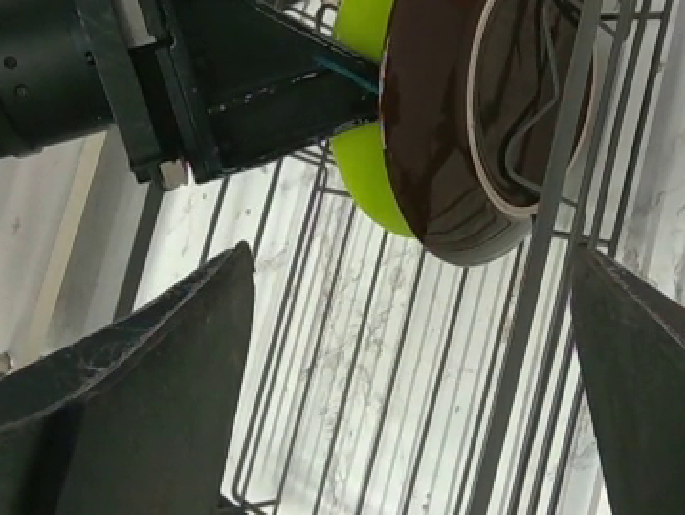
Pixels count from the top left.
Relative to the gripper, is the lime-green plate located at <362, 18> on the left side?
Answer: yep
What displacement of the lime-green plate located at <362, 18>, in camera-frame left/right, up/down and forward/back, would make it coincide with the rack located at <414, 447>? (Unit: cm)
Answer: 1.9 cm right; 20.6 cm down; 11.2 cm forward
